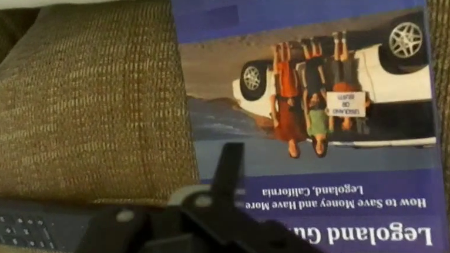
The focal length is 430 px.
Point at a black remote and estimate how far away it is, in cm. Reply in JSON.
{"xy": [29, 227], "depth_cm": 34.2}
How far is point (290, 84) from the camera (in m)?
0.27
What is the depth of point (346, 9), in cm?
25.7
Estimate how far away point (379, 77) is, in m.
0.26
